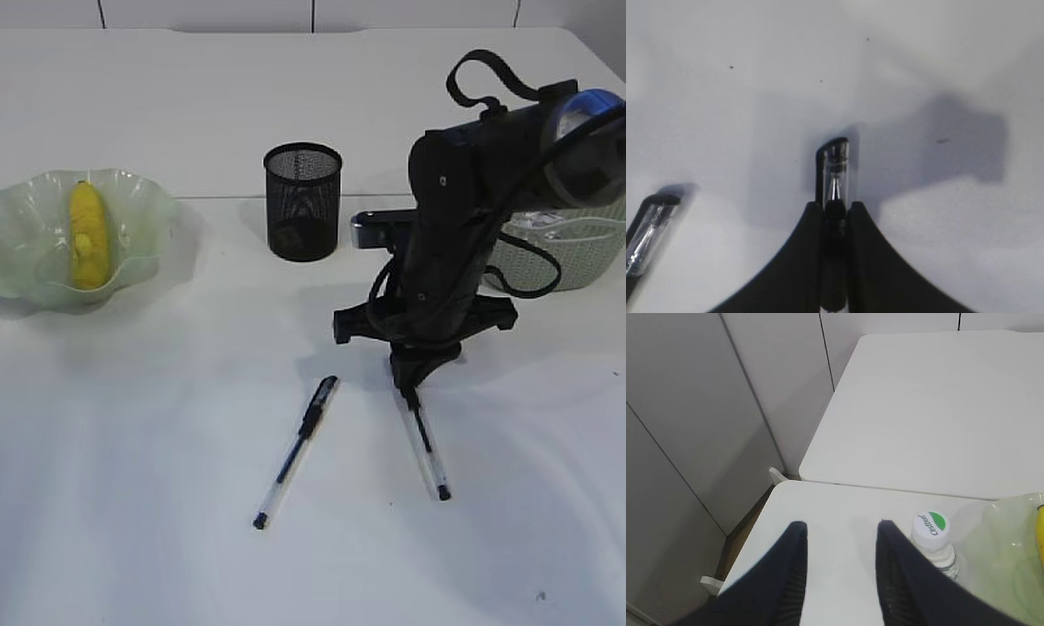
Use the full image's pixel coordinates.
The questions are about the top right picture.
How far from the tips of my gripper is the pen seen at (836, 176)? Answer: ~0.6 in
